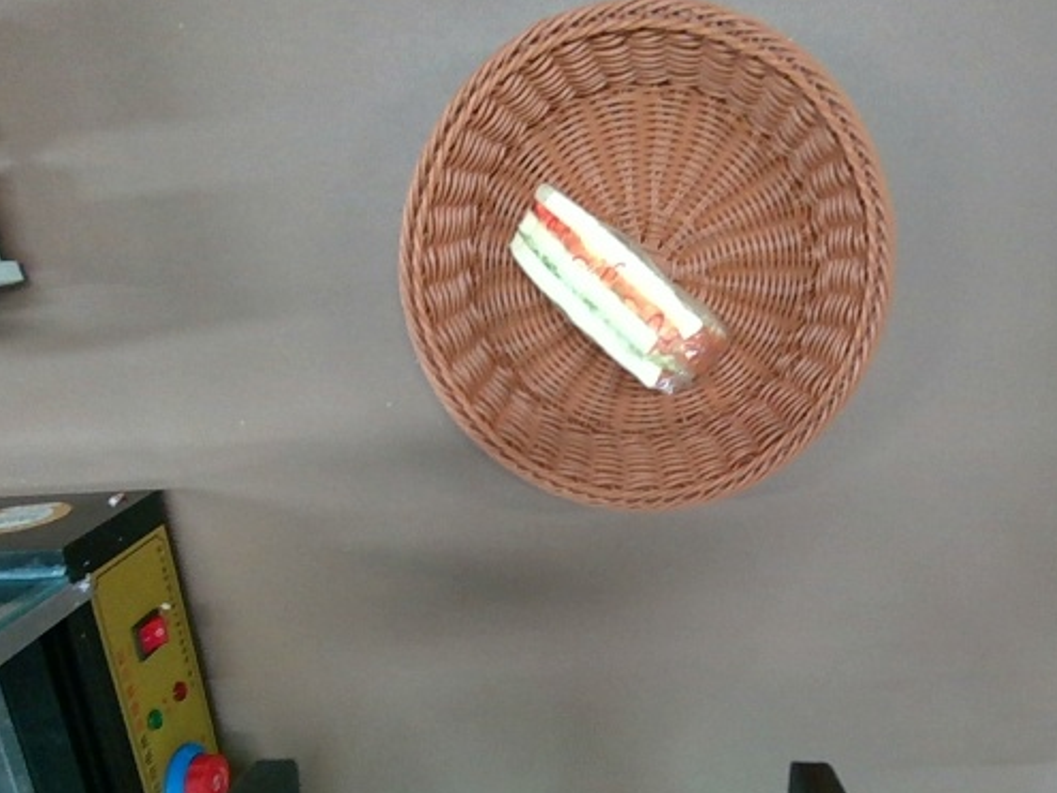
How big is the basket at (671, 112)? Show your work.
True size ≈ 29.3 cm
Edge pixels: (468, 432), (825, 76)
Apparent size = √((825 - 468)² + (432 - 76)²) = 504 px
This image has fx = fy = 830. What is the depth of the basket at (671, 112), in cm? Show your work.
Distance from the camera = focal length × true size / apparent size = 830 × 29.3 / 504 = 48.3 cm
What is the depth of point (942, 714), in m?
0.662
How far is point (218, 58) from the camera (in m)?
0.502
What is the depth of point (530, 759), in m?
0.669
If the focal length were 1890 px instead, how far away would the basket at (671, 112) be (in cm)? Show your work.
Distance from the camera = focal length × true size / apparent size = 1890 × 29.3 / 504 = 109.9 cm
